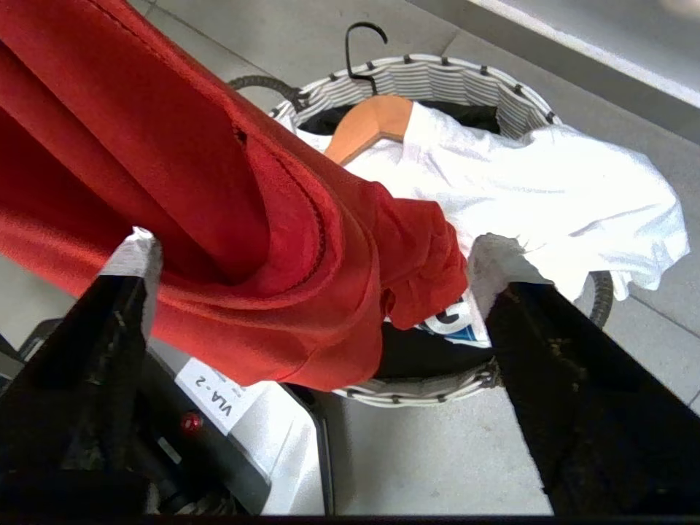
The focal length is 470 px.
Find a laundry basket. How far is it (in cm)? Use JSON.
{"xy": [430, 79], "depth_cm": 49.6}
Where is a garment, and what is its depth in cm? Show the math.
Position in the image: (556, 190)
Edges: (403, 140), (679, 258)
Apparent size = √((679 − 403)² + (258 − 140)²) = 300 px
Real size ≈ 26.5 cm
Distance = focal length × real size ÷ apparent size = 470 × 26.5 ÷ 300 = 41.5 cm
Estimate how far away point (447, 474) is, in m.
0.729
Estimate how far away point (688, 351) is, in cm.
66.9
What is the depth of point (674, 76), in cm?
62.6
